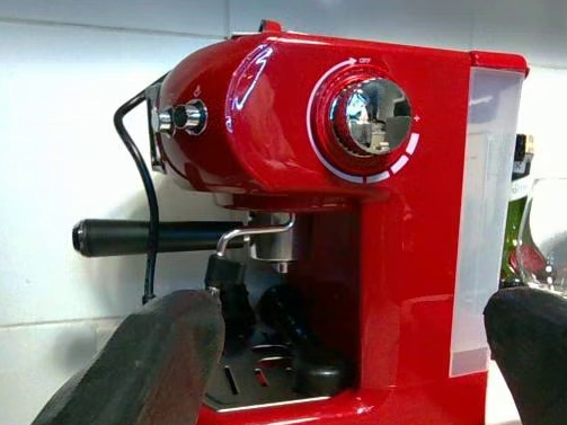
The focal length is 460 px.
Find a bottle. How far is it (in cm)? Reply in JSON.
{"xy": [511, 277], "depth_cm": 44.3}
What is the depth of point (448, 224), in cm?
29.8
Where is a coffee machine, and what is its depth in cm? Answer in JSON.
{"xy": [360, 153], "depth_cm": 26.3}
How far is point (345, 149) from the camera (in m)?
0.262
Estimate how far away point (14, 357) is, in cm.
43.8
